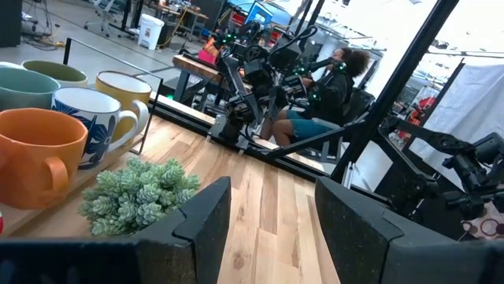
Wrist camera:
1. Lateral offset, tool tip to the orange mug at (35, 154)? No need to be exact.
24 centimetres to the left.
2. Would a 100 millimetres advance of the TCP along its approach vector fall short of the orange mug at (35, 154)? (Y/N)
Y.
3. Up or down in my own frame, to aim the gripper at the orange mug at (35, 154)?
Down.
